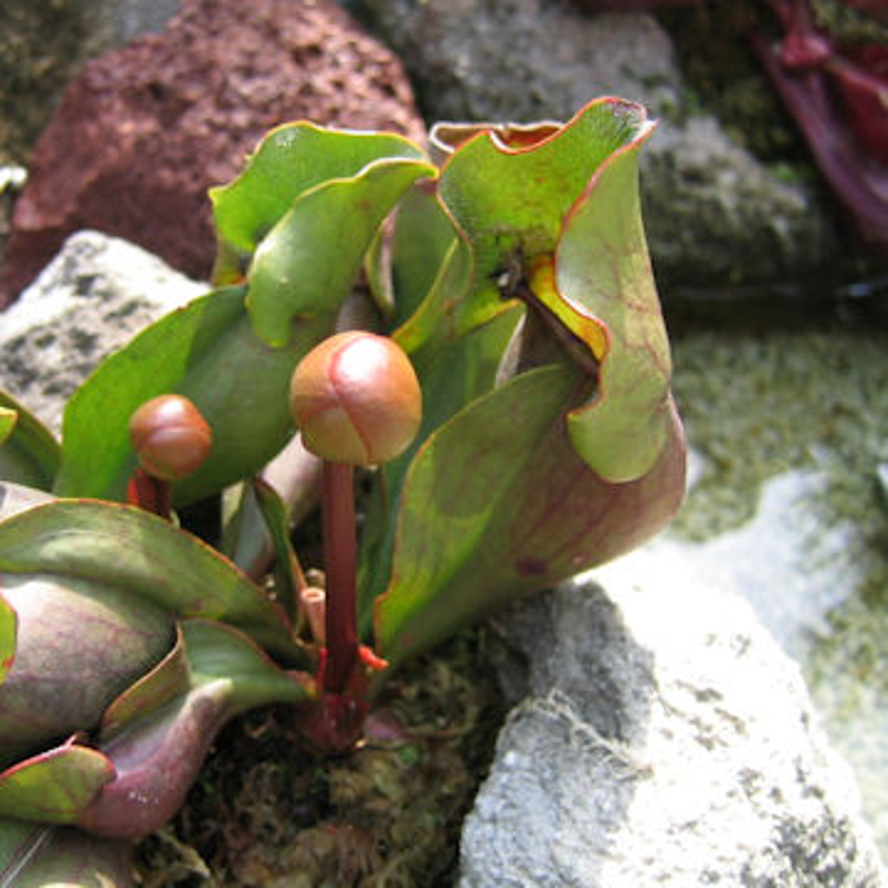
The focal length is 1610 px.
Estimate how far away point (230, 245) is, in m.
0.334
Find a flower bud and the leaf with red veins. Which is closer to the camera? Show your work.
Flower bud: at (356, 400), depth: about 26.7 cm
Leaf with red veins: at (136, 563), depth: about 29.9 cm
Compare the depths: 26.7 < 29.9
Closer to the camera: flower bud
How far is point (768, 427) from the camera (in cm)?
49.6
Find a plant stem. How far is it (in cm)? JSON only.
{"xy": [339, 575], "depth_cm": 30.9}
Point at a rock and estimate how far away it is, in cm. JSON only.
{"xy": [65, 319], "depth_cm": 38.5}
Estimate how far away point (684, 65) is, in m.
0.522
